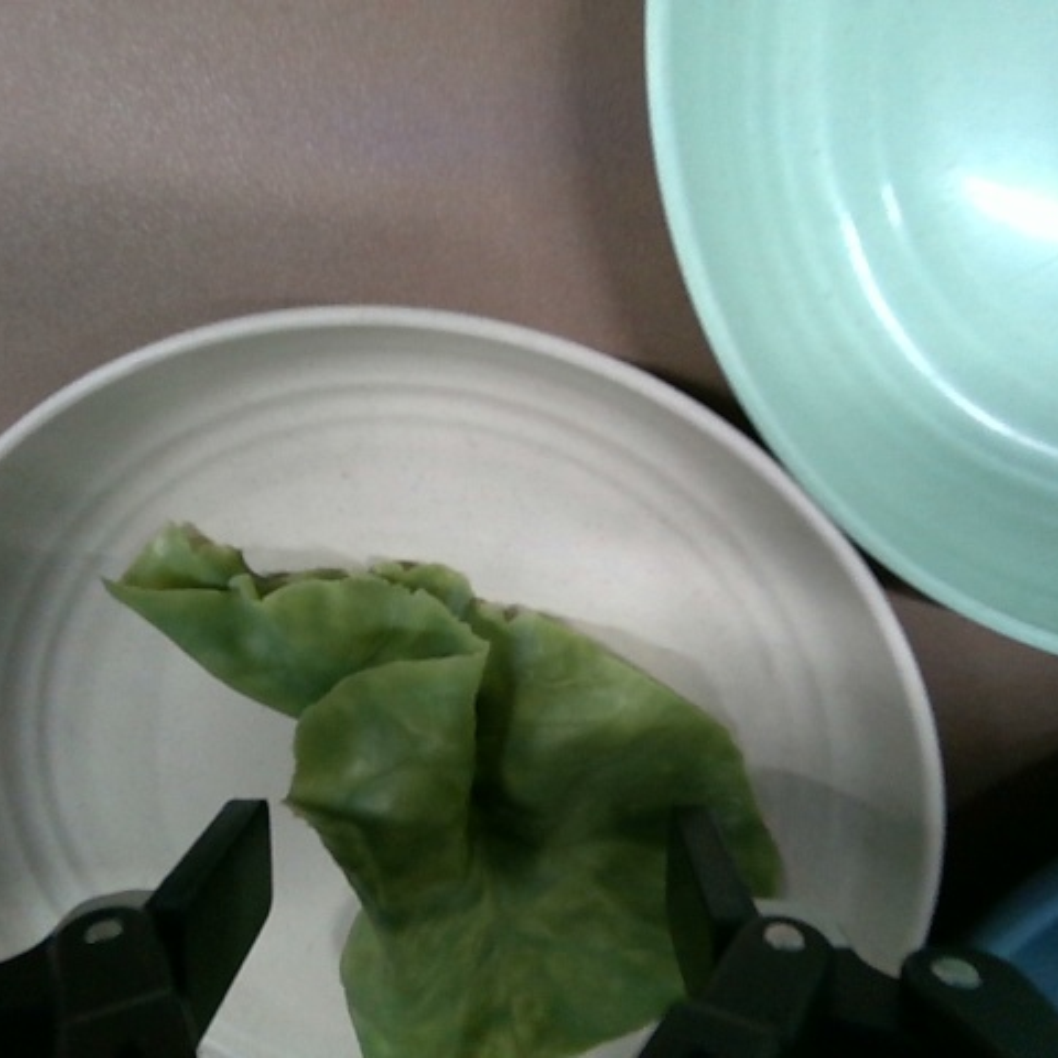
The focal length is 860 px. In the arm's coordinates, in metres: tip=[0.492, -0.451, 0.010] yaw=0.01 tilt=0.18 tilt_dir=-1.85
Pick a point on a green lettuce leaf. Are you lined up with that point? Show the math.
Green lettuce leaf: at (516, 827)
Where the gripper would land: (469, 861)
Offset right in the picture ≈ 0.009 m
Offset up in the picture ≈ 0.008 m
Picture right, in the arm's axes = (cos(yaw), sin(yaw)) = (cos(0.01), sin(0.01)) = (1.000, 0.010)
Picture up, in the arm's axes = (-sin(yaw), cos(yaw)) = (-0.010, 1.000)
Move = offset right × picture right + offset up × picture up = 0.009 × (1.000, 0.010) + 0.008 × (-0.010, 1.000) = (0.009, 0.008) m
Target = tip + move = (0.492, -0.451) + (0.009, 0.008) = (0.501, -0.443) m
Length of the move = √(0.009² + 0.008²) = 0.012 m
Lined up (within 0.02 m)? 0.012 < 0.02, so yes
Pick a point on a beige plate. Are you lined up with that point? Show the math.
Beige plate: at (31, 532)
Where the gripper would land: (469, 861)
Offset right in the picture ≈ -0.075 m
Offset up in the picture ≈ 0.067 m
Picture right, in the arm's axes = (cos(yaw), sin(yaw)) = (cos(0.01), sin(0.01)) = (1.000, 0.010)
Picture up, in the arm's axes = (-sin(yaw), cos(yaw)) = (-0.010, 1.000)
Move = offset right × picture right + offset up × picture up = -0.075 × (1.000, 0.010) + 0.067 × (-0.010, 1.000) = (-0.076, 0.066) m
Target = tip + move = (0.492, -0.451) + (-0.076, 0.066) = (0.416, -0.385) m
Length of the move = √((-0.076)² + 0.066²) = 0.101 m
Lined up (within 0.02 m)? 0.101 ≥ 0.02, so no
